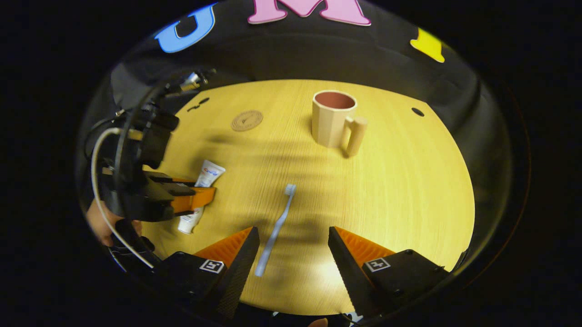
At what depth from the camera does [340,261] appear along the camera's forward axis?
3.51 inches

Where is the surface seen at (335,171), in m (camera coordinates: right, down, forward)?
(0.078, 0.009, 0.254)

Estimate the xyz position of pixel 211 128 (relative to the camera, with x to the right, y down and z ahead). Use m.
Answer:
(-0.234, -0.129, 0.367)

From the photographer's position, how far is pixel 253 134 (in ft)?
1.077

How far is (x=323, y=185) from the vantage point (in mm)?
241

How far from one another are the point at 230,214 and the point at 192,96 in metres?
0.759

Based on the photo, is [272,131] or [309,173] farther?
[272,131]

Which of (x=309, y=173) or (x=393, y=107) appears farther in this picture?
(x=393, y=107)

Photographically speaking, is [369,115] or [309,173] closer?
[309,173]

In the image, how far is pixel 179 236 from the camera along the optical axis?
7.81 inches

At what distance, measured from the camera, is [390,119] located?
1.053 feet

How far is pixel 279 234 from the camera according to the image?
202 mm

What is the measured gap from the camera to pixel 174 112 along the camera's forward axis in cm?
55.8

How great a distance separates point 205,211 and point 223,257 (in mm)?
191

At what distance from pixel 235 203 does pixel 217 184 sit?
0.063 meters

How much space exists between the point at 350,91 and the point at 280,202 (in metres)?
0.461

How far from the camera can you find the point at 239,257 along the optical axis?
81 millimetres

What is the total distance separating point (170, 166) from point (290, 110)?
385mm

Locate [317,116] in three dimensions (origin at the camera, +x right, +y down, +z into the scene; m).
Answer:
(0.044, -0.102, 0.238)

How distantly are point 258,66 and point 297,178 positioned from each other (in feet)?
1.653

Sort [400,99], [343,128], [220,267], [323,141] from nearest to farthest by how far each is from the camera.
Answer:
1. [220,267]
2. [343,128]
3. [323,141]
4. [400,99]

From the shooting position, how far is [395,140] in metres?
0.279

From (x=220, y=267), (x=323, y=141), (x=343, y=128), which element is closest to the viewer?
(x=220, y=267)
